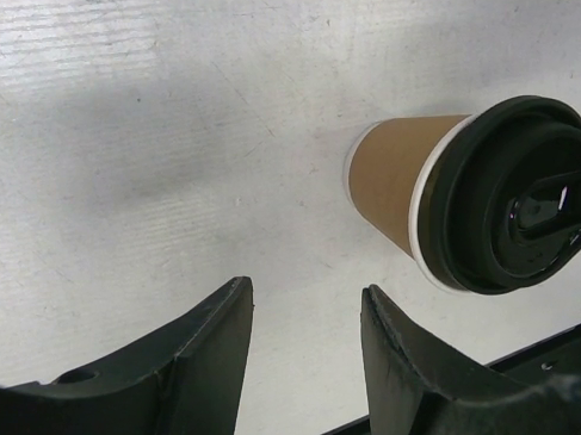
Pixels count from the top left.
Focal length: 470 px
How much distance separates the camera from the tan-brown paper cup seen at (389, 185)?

21.8 centimeters

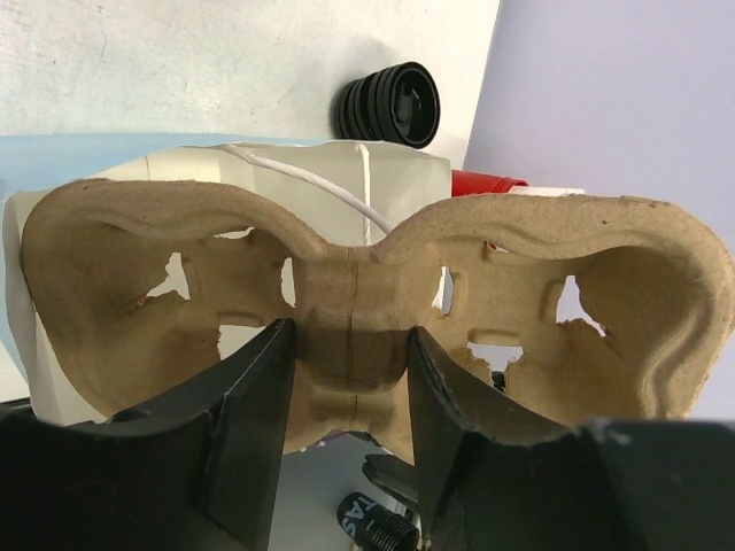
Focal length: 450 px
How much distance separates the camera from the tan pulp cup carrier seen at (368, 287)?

13.4 centimeters

